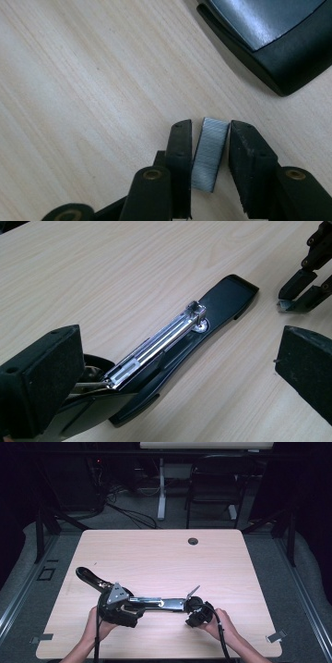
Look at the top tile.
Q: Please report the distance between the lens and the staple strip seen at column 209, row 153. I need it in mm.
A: 94
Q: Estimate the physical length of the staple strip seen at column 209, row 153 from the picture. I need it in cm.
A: 3
